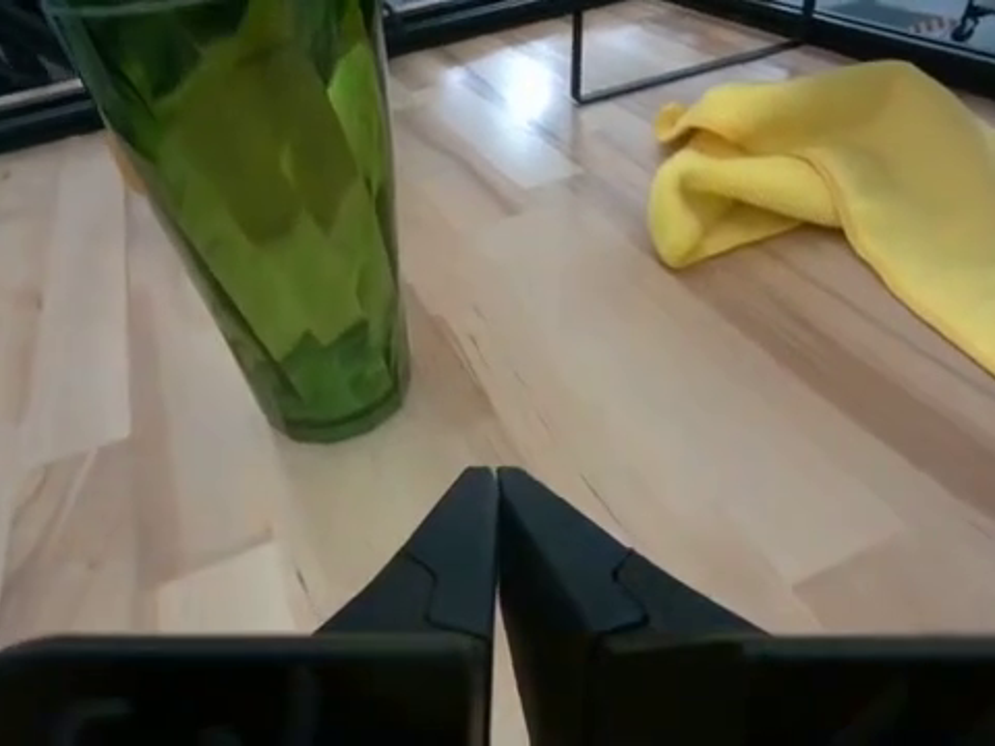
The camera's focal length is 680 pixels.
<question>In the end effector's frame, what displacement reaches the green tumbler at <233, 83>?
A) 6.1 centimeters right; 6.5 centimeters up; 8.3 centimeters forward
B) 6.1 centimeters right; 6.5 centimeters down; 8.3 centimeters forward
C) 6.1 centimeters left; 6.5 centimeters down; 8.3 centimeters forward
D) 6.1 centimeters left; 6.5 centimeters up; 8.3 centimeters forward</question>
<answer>D</answer>
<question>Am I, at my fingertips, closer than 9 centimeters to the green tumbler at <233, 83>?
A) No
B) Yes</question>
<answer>A</answer>
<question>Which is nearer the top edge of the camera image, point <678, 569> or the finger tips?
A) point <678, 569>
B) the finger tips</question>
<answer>B</answer>
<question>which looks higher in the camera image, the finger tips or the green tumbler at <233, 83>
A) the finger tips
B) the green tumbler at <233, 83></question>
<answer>B</answer>
